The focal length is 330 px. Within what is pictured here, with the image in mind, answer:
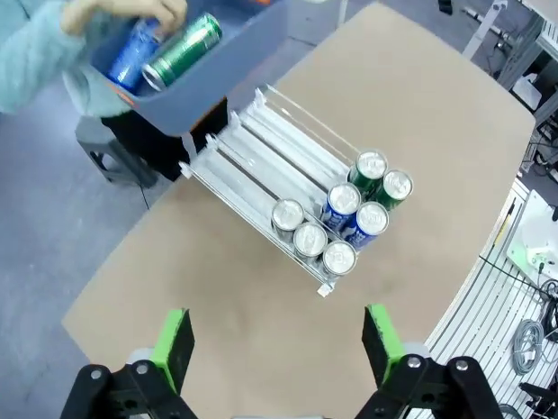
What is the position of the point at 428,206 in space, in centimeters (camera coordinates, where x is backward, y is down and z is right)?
(-63.2, -0.6, 31.5)

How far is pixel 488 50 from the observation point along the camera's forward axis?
76.09 inches

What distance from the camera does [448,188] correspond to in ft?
2.110

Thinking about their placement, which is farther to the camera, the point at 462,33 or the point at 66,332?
the point at 462,33

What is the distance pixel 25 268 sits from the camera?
4.779 ft

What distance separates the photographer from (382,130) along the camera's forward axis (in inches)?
26.76

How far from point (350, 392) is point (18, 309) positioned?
6.139 feet

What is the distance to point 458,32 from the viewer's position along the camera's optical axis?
6.412ft

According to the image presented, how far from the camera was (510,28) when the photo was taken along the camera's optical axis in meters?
2.031

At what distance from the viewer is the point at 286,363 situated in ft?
1.818

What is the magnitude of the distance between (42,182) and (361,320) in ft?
6.387

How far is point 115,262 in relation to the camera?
60.7 centimetres

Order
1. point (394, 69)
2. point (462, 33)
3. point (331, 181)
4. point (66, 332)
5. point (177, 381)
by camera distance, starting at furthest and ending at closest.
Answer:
point (462, 33), point (66, 332), point (394, 69), point (331, 181), point (177, 381)

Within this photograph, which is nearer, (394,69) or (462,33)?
(394,69)

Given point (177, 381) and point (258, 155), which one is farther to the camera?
point (258, 155)

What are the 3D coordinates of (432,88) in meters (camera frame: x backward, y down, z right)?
(-0.715, -0.304, 0.386)

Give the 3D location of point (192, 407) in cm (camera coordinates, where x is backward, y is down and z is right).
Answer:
(-52.8, 38.1, -16.7)

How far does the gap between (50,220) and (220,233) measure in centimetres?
151.7

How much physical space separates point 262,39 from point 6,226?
2.041m

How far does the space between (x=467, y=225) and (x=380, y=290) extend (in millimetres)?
248

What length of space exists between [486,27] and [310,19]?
1.158 m

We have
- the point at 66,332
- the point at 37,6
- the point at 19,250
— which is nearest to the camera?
the point at 37,6

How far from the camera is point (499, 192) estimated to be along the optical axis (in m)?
0.640
